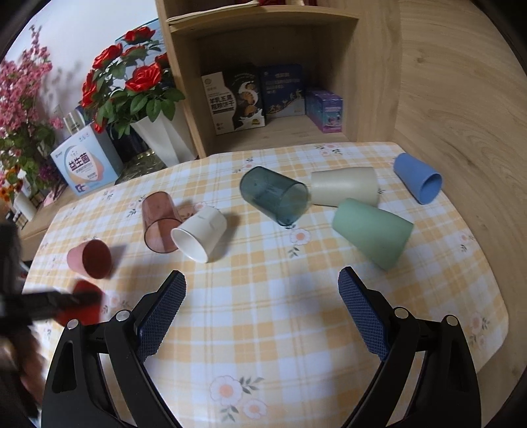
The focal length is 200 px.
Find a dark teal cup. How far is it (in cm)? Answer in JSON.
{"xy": [282, 198], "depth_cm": 27.1}
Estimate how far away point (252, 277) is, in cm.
26.2
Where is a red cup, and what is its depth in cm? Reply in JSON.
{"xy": [90, 259], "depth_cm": 25.4}
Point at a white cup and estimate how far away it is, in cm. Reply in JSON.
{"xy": [198, 235], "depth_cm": 25.3}
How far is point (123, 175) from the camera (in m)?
0.588
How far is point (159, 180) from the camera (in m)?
0.466
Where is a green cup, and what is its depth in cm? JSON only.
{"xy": [381, 235], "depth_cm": 21.4}
